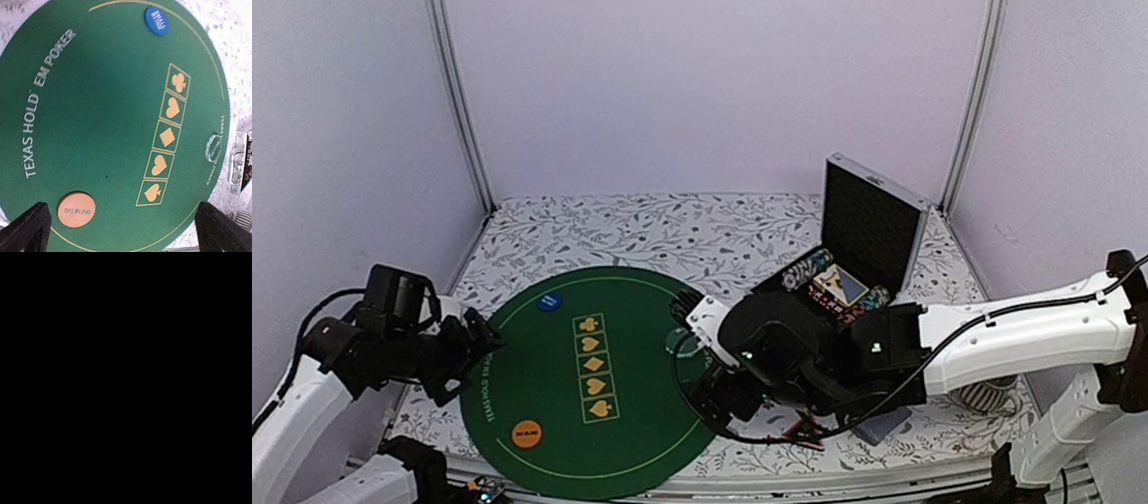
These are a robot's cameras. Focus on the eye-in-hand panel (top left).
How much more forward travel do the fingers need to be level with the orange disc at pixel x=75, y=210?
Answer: The forward distance from the fingertips along the approach axis to the orange disc at pixel x=75, y=210 is 6.8 cm.
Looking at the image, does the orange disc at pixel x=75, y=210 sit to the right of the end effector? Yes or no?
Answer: No.
